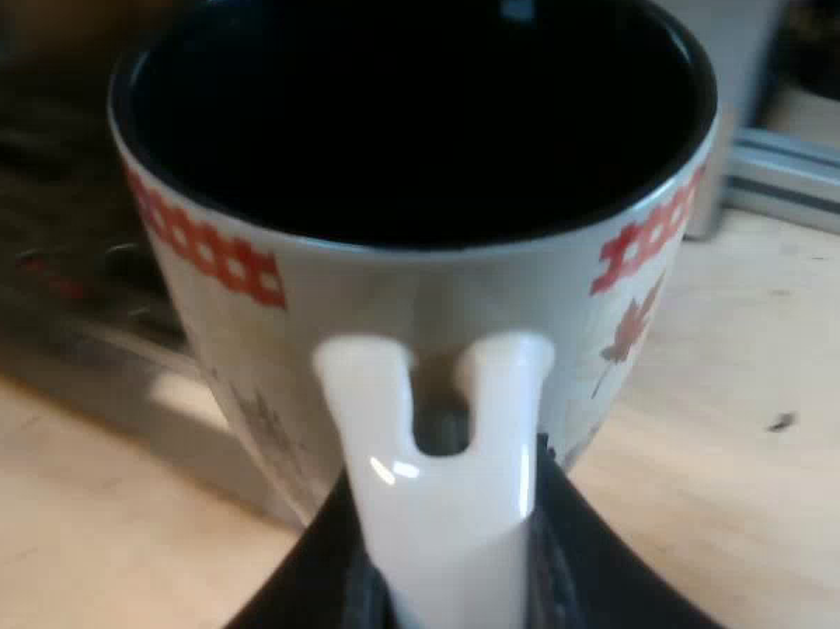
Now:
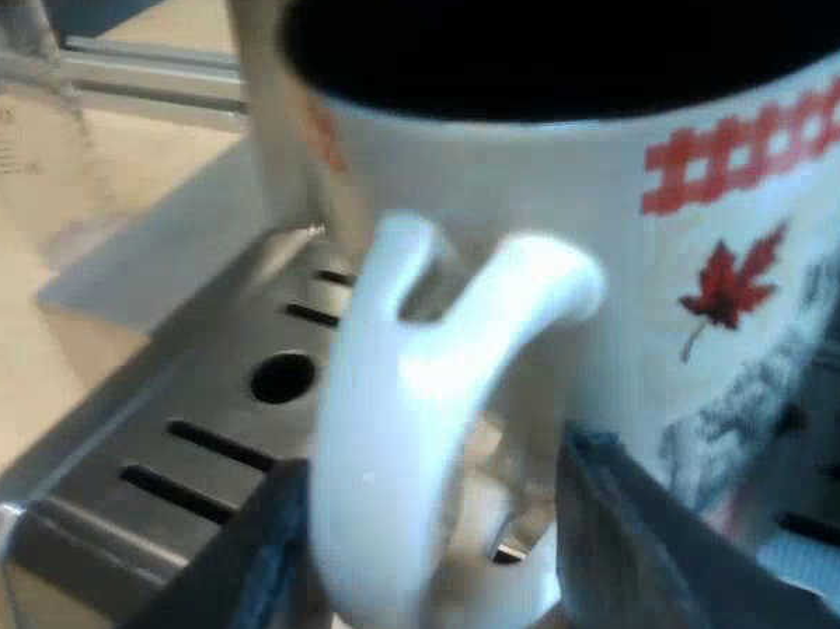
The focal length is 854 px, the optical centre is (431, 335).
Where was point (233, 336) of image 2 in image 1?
out of view
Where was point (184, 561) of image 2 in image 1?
out of view
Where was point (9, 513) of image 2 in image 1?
out of view
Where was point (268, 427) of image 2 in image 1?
out of view
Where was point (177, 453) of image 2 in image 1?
out of view
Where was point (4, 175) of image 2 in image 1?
out of view
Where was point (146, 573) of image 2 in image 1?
out of view
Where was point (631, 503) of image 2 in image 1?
on the gripper
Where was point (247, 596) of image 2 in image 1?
on the gripper
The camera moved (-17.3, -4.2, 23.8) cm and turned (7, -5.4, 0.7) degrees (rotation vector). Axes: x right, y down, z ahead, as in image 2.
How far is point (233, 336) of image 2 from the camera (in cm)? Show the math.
Same point in image 1: out of view, so can't triangulate
Depth by eye ~ 23.6 cm
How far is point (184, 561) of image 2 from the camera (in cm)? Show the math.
Same point in image 1: out of view, so can't triangulate
Depth by eye ~ 17.5 cm
